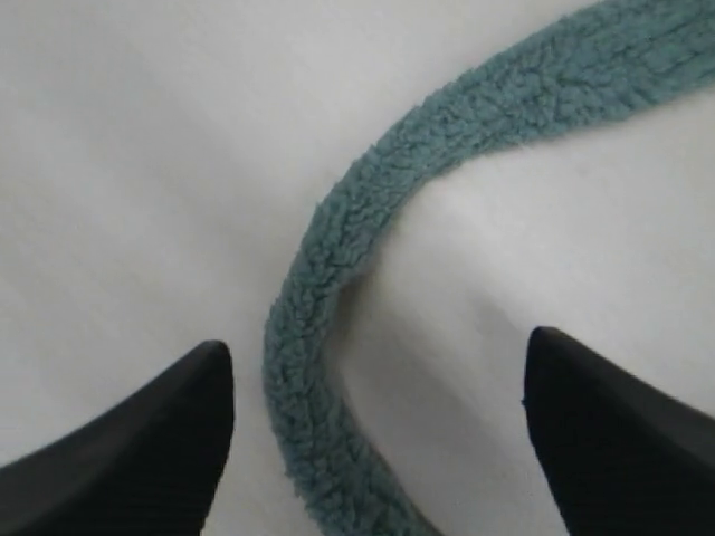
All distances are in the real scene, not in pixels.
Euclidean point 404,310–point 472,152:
54 mm
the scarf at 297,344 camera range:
165 mm
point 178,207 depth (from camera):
186 mm
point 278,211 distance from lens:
183 mm
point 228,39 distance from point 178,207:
59 mm
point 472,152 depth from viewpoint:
167 mm
